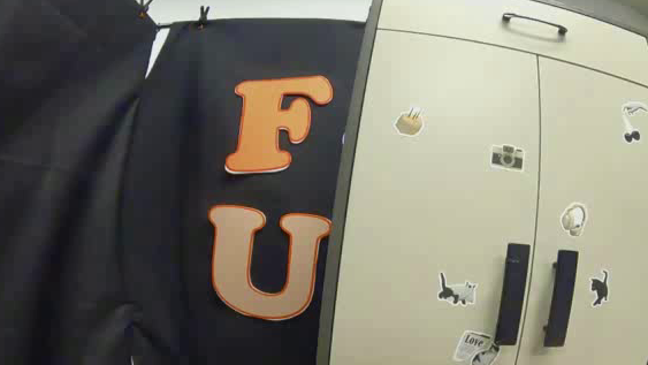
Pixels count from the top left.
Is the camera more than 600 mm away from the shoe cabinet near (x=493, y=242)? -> No
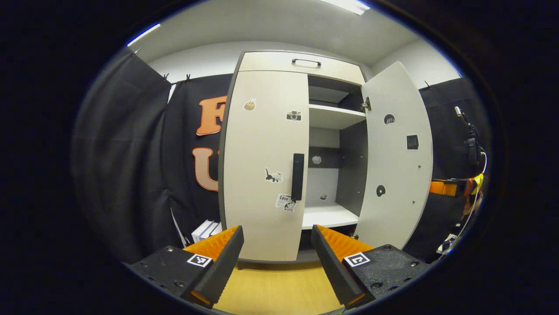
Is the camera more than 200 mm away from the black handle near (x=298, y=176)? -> Yes
